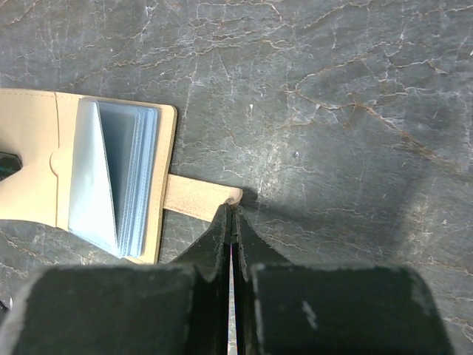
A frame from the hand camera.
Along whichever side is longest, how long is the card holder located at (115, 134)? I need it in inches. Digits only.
4
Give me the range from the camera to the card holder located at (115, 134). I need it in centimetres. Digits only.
19
